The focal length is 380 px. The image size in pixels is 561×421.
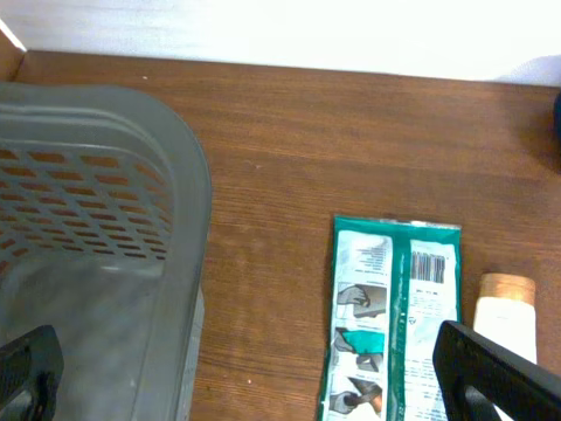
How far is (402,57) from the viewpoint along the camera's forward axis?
1.746 ft

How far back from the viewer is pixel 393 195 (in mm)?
487

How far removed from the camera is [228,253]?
1.489 ft

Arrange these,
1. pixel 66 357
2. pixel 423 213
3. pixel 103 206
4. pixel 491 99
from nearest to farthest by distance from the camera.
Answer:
1. pixel 103 206
2. pixel 66 357
3. pixel 423 213
4. pixel 491 99

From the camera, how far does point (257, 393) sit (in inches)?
15.64

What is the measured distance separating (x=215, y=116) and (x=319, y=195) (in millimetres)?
186

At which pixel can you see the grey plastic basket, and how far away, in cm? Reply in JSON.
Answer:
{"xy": [167, 176], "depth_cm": 17.4}

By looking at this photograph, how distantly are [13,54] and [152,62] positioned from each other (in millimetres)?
230

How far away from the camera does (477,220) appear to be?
1.564ft

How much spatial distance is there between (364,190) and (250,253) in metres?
0.164

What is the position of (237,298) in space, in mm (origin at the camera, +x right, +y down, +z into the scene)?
(-50, 101, 434)

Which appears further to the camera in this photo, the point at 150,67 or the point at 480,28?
the point at 150,67

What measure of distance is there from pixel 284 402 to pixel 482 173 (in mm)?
368

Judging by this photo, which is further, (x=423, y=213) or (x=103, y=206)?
(x=423, y=213)

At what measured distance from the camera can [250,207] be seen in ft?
1.564

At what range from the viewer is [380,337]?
0.404 m

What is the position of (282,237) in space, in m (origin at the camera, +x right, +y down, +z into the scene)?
(0.001, 0.033, 0.463)

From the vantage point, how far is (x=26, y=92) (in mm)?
189
